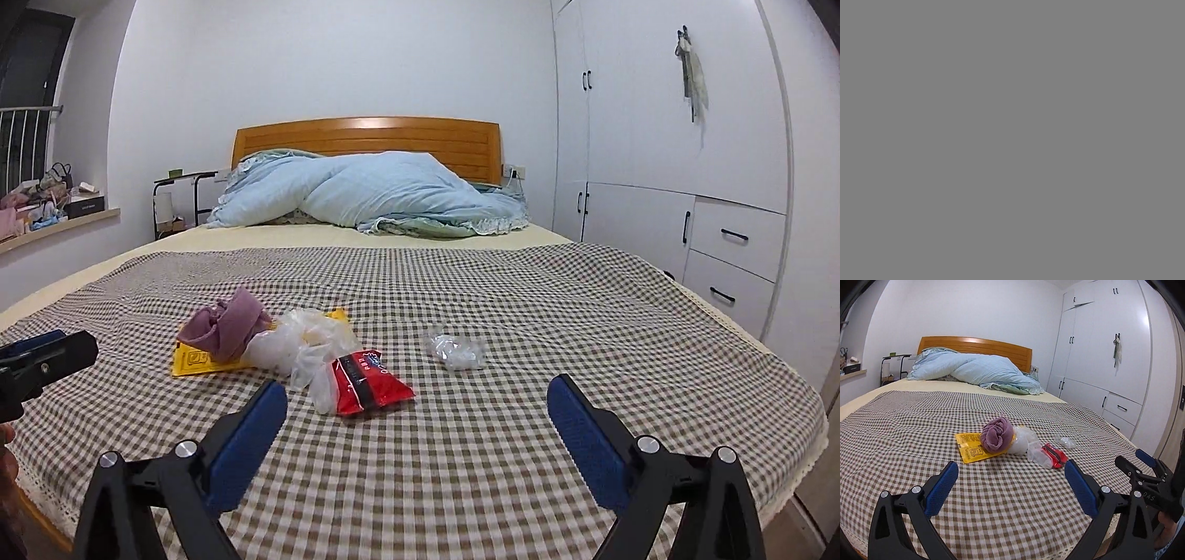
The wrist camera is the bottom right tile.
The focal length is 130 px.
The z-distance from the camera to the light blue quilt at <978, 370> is 1095 mm.
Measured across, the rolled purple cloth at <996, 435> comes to 76 mm.
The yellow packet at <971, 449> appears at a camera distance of 273 mm.
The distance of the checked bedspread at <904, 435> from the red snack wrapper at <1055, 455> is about 395 mm.
